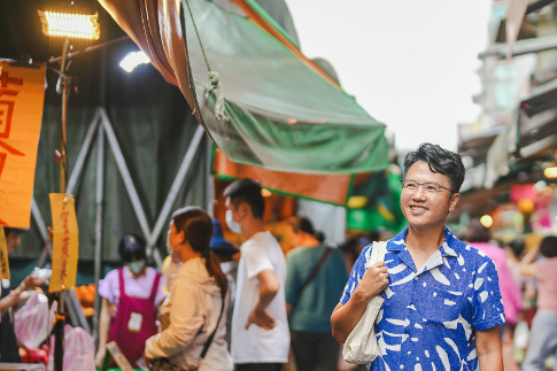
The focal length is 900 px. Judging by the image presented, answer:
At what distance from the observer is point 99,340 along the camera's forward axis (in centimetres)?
922

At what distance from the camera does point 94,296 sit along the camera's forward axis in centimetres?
976

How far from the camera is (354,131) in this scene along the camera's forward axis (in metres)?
7.96

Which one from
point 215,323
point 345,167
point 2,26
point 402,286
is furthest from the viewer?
point 2,26

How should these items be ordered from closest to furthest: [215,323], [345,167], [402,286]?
1. [402,286]
2. [215,323]
3. [345,167]

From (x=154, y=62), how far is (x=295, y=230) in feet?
20.1

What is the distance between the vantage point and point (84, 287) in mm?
9822

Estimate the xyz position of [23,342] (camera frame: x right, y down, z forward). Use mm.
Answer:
(-2211, 1382, 8093)

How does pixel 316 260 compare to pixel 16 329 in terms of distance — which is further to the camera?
pixel 316 260

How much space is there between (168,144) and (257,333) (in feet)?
11.8

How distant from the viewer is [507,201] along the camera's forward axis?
30.5m

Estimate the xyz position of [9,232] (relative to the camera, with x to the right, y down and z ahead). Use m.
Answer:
(-2.64, 0.48, 9.28)

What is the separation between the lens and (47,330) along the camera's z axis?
822cm

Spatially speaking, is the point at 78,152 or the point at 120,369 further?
the point at 78,152

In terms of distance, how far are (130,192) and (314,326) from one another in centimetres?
245

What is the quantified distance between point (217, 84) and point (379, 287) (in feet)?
8.57

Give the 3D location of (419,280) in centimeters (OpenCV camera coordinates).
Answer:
(60, 40, 376)

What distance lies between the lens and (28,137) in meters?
6.19

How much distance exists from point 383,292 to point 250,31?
4.81 metres

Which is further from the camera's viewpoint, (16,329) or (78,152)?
(78,152)

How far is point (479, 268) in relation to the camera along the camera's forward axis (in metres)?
3.79

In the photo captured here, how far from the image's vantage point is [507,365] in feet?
47.7

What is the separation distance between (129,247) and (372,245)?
5.02 metres
